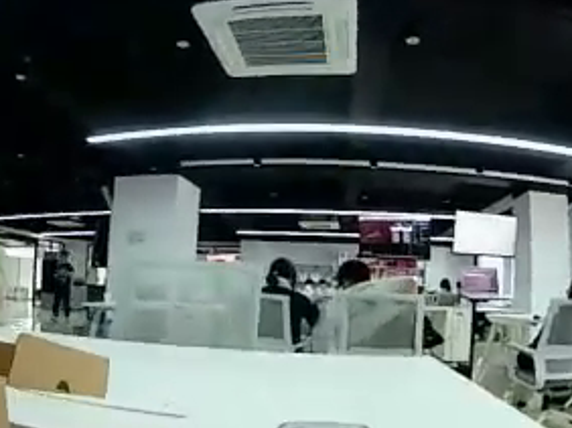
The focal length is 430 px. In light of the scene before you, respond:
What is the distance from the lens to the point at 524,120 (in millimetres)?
3569

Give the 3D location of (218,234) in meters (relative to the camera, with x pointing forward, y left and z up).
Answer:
(4.731, 0.754, -0.217)

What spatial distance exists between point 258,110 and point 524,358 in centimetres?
294.0

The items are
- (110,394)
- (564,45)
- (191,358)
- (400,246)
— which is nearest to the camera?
(110,394)

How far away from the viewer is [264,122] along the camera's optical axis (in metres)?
3.899

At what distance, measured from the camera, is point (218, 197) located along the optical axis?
4883 mm

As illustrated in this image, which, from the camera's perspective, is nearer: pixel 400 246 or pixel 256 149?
pixel 400 246

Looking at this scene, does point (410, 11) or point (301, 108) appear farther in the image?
point (301, 108)

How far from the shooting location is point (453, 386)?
2.162ft

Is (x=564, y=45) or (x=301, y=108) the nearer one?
(x=564, y=45)

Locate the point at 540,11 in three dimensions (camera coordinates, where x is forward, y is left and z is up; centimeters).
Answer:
(218.0, -158.2, 138.3)

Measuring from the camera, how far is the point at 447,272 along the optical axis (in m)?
3.741

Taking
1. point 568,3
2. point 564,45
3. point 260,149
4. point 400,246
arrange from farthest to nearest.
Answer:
point 260,149 > point 400,246 > point 564,45 > point 568,3

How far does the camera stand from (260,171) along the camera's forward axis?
4752 mm

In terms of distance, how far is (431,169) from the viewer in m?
4.616

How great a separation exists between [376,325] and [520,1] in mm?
2199

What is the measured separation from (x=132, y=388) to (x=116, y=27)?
272.8cm

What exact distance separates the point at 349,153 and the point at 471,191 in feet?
5.458

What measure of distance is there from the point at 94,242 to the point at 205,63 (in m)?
2.613

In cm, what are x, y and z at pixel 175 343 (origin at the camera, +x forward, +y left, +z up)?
(115.3, 31.9, -36.2)

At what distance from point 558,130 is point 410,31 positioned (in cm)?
217.0

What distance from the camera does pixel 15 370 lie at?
0.763 feet

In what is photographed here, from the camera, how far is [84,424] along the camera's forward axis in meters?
0.401
